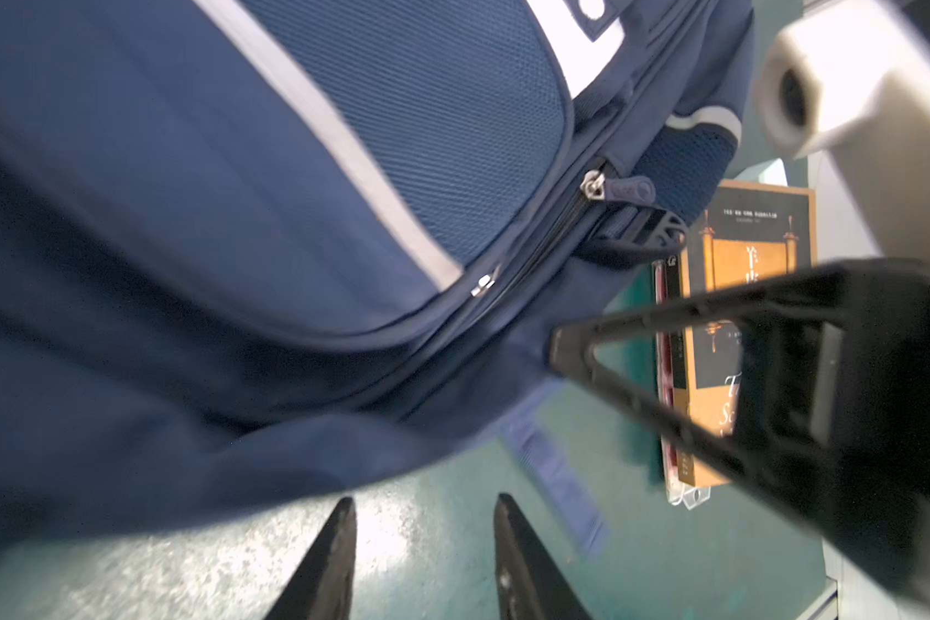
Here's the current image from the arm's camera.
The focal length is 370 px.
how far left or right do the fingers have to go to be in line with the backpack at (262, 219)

Left: 0.046 metres

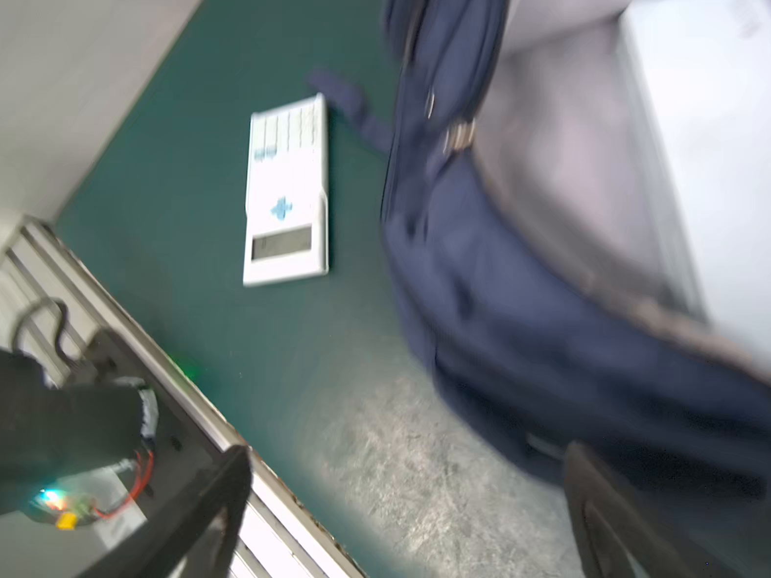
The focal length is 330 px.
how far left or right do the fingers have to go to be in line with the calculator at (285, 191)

Left: 0.101 metres

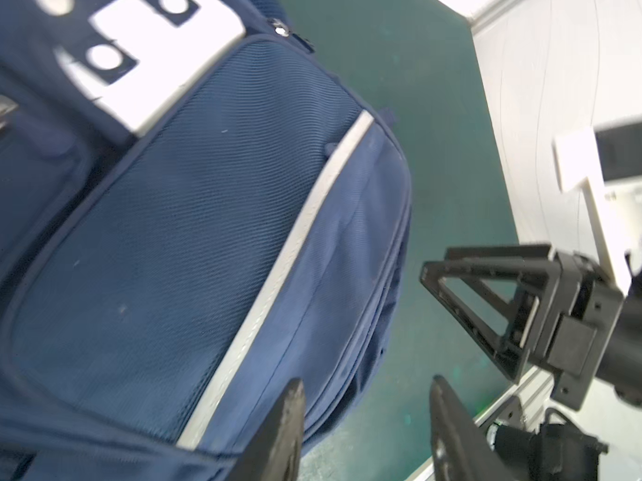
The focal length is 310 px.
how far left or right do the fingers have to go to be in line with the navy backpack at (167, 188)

Left: 0.112 metres

